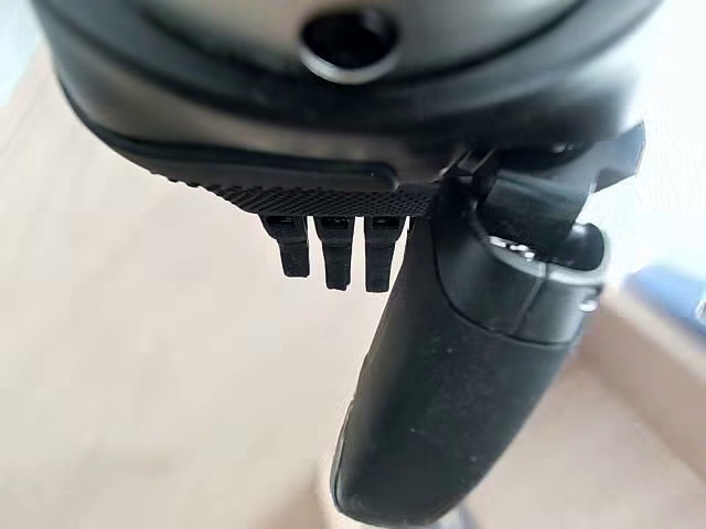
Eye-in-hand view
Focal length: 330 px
Give the depth of the spot at pixel <622, 82> relative to the camera.

0.042 m from the camera.

I'd like the distance from the camera to the spot at pixel <487, 434>.

About 0.070 m.

What distance separates the spot at pixel <408, 341> from the camera?

It's 0.068 m away.

How far from the spot at pixel <206, 436> is the spot at pixel <622, 82>?

That's roughly 0.462 m.

